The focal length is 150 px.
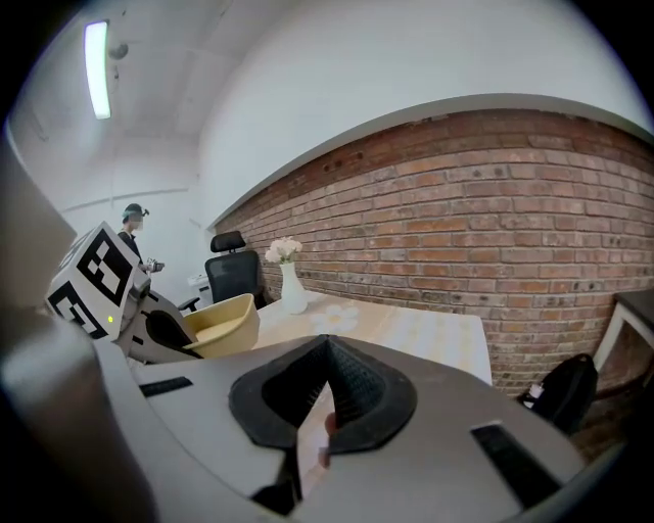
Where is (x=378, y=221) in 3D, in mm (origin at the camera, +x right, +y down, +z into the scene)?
(222, -170, 653)

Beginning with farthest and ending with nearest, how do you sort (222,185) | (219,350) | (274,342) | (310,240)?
1. (222,185)
2. (310,240)
3. (274,342)
4. (219,350)

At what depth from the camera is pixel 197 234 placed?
2.057 metres

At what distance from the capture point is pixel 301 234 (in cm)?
96.2

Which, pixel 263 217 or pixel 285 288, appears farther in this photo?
pixel 263 217

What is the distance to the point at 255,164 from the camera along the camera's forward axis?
2.882ft

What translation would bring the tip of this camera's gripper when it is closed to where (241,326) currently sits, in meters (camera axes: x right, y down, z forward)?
(-0.106, 0.034, 0.070)

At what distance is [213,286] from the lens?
1235mm

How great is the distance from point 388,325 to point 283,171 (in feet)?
3.005

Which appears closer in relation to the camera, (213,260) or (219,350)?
(219,350)

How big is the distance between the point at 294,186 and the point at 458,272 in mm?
971

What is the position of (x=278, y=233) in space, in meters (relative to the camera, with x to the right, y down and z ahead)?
(-0.373, -0.197, 1.115)

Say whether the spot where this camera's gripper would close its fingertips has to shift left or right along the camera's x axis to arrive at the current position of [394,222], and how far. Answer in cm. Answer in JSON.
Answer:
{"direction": "right", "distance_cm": 28.8}

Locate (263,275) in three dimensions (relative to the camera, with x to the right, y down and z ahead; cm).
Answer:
(-62.7, 15.1, 141.8)

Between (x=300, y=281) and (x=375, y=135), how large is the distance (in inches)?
37.86

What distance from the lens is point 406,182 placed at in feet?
1.775

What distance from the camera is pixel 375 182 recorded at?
0.616 m

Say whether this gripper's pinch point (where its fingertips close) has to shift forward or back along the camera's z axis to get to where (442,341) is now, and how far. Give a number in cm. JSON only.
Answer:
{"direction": "forward", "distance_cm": 20.5}

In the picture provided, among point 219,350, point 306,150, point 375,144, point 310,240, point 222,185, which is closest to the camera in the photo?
point 219,350

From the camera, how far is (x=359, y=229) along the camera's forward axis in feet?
2.354

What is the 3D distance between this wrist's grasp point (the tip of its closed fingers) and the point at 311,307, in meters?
0.543

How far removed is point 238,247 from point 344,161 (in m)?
1.241

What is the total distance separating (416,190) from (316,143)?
0.467 meters

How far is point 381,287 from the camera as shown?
0.714 metres

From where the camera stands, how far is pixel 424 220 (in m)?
0.537

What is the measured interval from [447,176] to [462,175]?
0.058m
